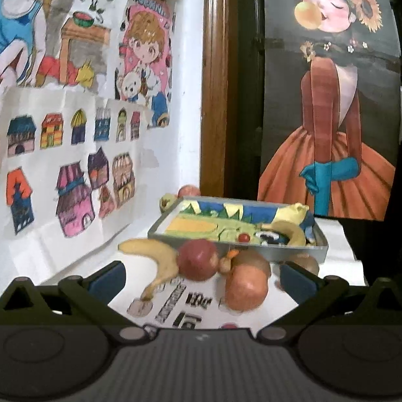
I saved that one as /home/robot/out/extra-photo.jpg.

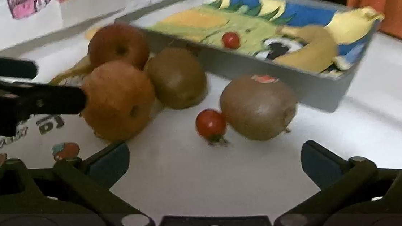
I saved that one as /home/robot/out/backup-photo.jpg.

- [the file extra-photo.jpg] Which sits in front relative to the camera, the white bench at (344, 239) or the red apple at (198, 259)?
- the red apple
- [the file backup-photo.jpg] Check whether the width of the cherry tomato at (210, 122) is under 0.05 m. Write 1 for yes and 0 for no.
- 1
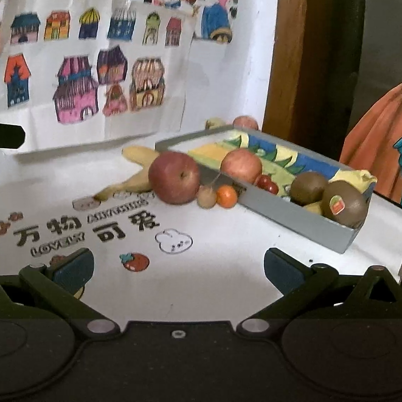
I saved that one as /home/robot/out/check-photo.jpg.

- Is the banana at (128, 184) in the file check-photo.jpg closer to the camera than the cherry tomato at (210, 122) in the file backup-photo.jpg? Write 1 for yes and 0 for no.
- 0
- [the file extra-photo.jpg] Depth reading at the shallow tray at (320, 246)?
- 0.443 m
